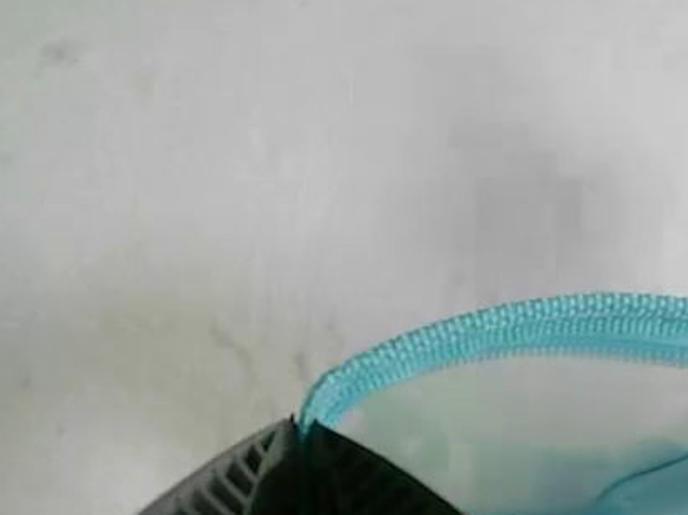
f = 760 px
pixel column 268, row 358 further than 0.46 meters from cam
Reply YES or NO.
NO

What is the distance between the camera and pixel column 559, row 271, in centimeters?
31 centimeters

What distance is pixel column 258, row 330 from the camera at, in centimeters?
30 centimeters

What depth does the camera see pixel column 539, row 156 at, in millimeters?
316 millimeters

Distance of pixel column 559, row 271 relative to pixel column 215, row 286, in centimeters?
14 centimeters

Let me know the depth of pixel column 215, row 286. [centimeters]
30 centimeters

